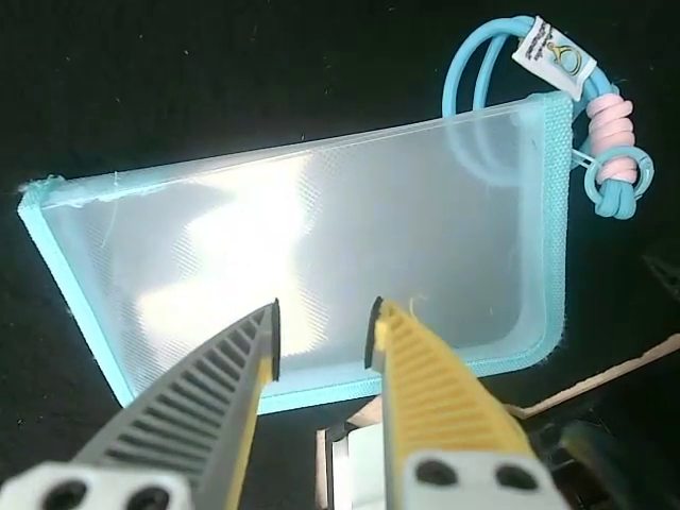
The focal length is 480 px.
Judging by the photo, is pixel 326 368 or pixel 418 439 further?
pixel 326 368

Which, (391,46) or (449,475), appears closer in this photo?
(449,475)

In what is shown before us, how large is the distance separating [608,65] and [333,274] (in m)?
0.151

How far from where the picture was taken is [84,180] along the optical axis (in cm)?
22.3

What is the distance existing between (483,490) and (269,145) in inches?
6.85

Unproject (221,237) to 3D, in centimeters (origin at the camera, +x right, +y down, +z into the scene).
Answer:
(-5.2, -0.6, 23.4)

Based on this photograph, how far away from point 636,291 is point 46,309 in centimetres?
30.7

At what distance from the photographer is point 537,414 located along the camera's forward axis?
27.7 cm

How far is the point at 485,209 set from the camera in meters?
0.226

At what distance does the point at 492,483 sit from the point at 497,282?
0.173 metres

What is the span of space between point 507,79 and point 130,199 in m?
0.176

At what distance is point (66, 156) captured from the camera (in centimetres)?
22.5

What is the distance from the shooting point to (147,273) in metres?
0.238

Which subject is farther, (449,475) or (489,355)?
(489,355)

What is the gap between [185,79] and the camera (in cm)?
21.1

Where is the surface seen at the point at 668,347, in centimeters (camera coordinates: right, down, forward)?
(19.0, 5.5, 27.0)

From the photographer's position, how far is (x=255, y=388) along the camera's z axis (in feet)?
0.357

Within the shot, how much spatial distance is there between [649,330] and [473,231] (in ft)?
0.381

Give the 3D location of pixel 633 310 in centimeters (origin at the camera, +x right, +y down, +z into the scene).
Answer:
(15.9, 3.2, 25.3)

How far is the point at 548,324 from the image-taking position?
23.5cm

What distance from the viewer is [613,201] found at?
198 mm
